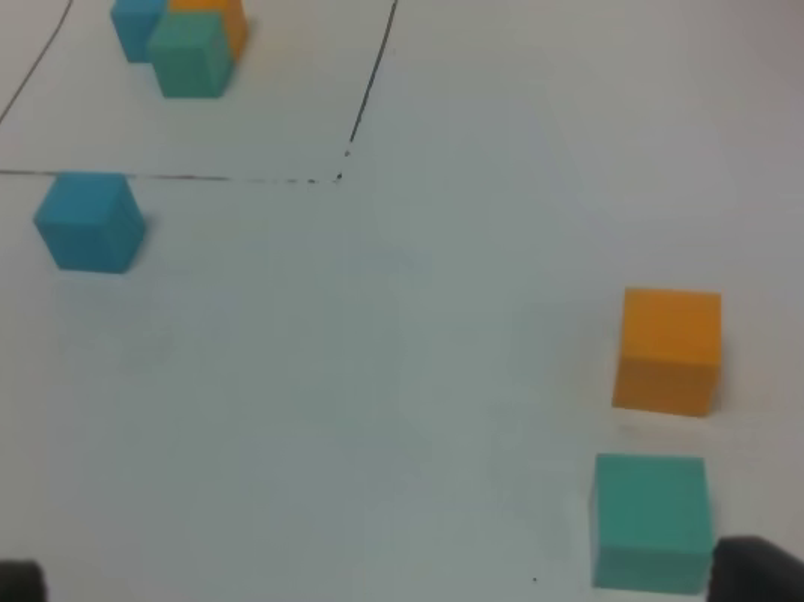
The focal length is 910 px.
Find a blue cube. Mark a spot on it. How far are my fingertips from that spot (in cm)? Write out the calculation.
Where the fingertips would meet: at (358, 590), depth ~ 12.0 cm
Blue cube: at (89, 220), depth ~ 48.1 cm
Ahead = object depth - fingertip depth = 48.1 - 12.0 = 36.1 cm
Right of the fingertips ~ -13.3 cm
Down from the fingertips ~ -10.4 cm
Total distance = sqrt(ahead**2 + right**2 + down**2) = sqrt(36.1**2 + (-13.3)**2 + (-10.4)**2) = 39.9 cm
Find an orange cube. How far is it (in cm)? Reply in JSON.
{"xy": [669, 348], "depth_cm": 39.0}
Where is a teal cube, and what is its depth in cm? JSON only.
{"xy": [651, 522], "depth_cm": 34.5}
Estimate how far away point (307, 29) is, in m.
0.64
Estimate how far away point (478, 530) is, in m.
0.39
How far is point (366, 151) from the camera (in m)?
0.55
